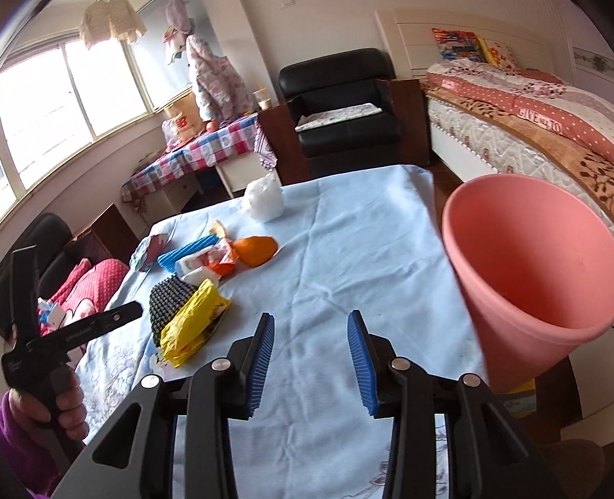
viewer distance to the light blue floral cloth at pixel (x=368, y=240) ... 26.3 centimetres
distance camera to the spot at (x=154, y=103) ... 177.9 centimetres
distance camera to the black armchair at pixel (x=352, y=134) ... 119.6 centimetres
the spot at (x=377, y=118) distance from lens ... 114.7 centimetres
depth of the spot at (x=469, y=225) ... 23.6 centimetres
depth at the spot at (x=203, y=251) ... 27.7 centimetres
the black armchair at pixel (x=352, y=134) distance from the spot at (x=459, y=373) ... 128.5 centimetres
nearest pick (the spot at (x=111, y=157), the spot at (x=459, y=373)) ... The spot at (x=459, y=373)
